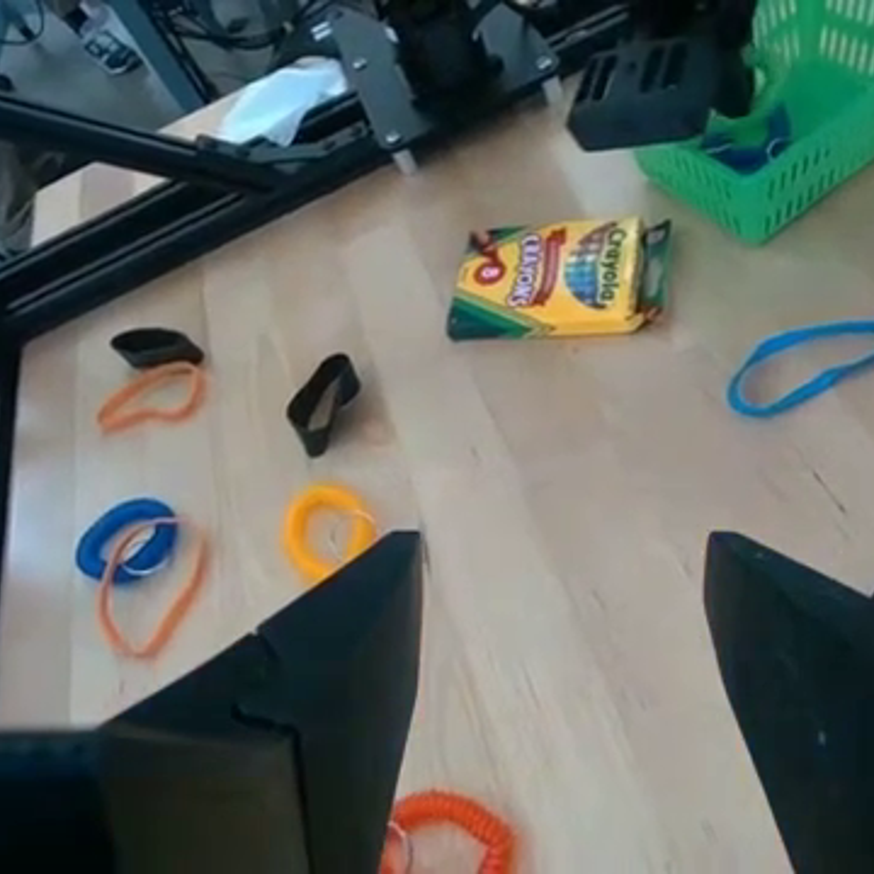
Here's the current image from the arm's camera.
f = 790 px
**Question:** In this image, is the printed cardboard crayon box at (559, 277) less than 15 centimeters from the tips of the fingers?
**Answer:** no

